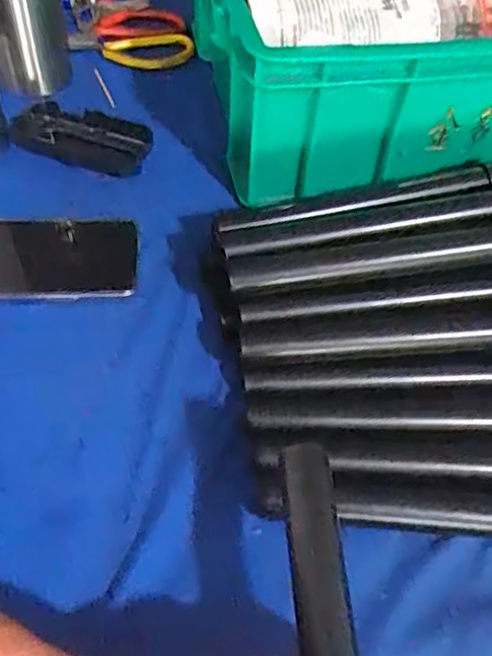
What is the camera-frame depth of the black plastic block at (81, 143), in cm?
57.0
